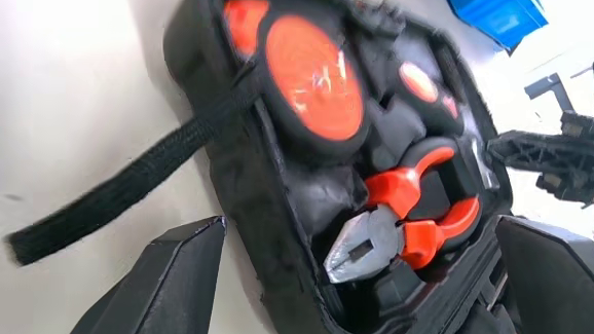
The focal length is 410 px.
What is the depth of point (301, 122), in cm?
13.0
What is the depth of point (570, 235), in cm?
8.1
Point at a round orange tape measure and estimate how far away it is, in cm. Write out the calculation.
Pixel: (313, 70)
Edges: (277, 19), (352, 135)
Size in pixels = sqrt((352 - 277)^2 + (135 - 19)^2) = 138 px
Physical size ≈ 4.8 cm
Distance = focal length * physical size / size in pixels = 410 * 4.8 / 138 = 14.3 cm
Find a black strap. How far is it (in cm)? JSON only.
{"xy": [123, 198], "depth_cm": 9.5}
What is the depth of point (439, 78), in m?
0.290
